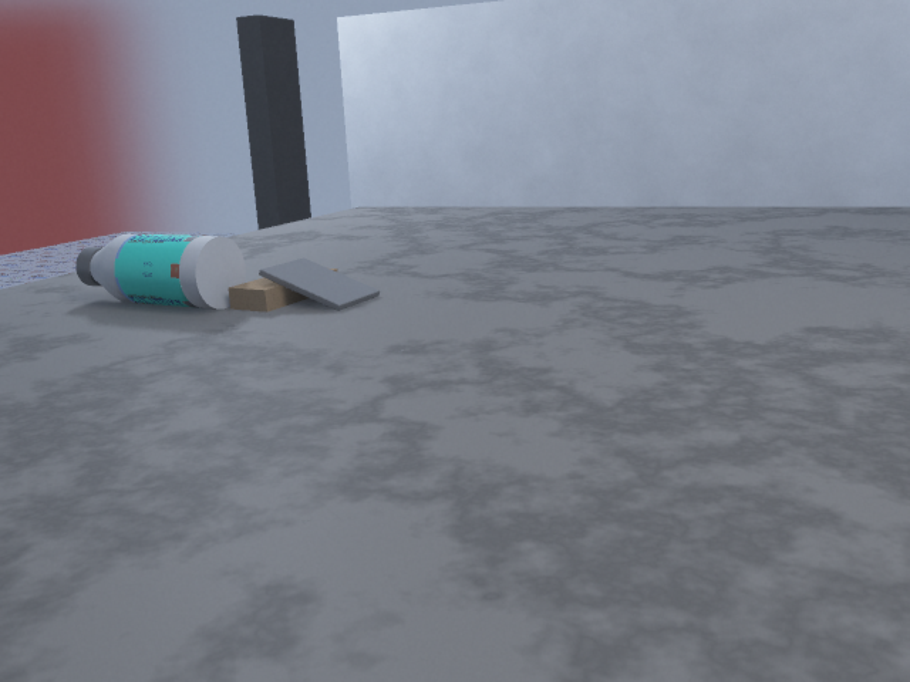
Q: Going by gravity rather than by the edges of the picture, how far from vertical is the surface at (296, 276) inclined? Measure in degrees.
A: 72°.
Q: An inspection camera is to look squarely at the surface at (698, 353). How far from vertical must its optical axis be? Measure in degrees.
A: 0°.
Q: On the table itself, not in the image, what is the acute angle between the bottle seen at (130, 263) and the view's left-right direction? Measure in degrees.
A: 26°.
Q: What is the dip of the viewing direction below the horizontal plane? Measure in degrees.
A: 15°.
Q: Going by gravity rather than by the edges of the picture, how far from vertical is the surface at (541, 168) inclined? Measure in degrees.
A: 0°.
